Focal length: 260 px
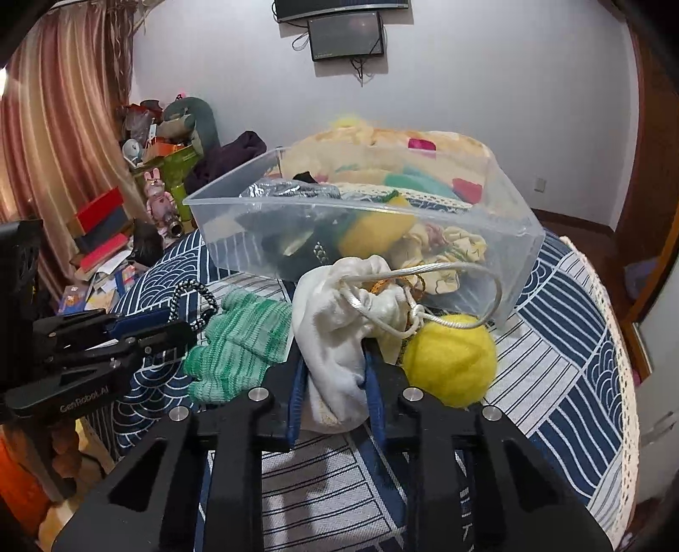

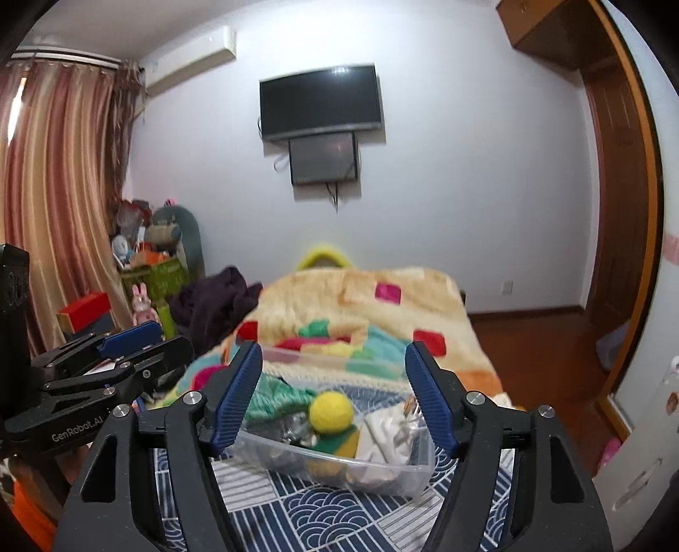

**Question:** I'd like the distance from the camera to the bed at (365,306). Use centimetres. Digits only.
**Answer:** 74.6

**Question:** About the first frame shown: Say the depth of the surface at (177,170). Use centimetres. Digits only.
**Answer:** 130.0

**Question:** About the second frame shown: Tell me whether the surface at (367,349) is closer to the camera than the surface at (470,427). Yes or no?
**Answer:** No.

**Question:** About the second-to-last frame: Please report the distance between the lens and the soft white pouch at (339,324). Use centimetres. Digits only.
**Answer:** 10.5

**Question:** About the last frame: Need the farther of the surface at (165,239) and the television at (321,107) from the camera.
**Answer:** surface at (165,239)

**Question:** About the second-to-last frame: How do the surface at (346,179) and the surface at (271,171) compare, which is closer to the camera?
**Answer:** surface at (271,171)

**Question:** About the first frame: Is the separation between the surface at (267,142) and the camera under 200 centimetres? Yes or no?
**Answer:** Yes.

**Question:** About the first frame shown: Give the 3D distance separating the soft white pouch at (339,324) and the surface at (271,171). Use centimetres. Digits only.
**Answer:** 24.8

